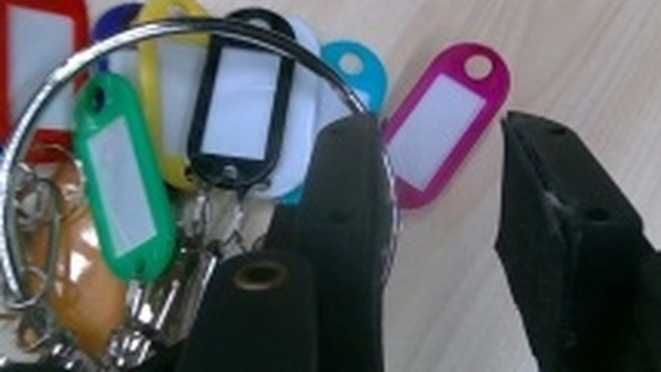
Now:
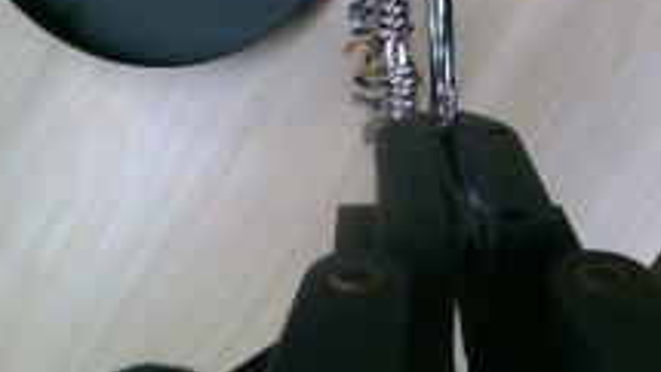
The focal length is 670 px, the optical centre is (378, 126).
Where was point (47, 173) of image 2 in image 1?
out of view
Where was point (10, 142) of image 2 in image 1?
out of view
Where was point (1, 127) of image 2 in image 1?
out of view
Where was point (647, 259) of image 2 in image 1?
out of view
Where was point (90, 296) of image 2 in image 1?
out of view
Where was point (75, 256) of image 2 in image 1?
out of view
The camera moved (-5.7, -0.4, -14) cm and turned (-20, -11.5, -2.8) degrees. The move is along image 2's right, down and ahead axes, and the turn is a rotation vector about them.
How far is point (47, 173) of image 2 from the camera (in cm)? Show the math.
Same point in image 1: out of view, so can't triangulate
Estimated depth ~ 29.8 cm
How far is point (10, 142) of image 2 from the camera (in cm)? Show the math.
Same point in image 1: out of view, so can't triangulate
Estimated depth ~ 29.5 cm
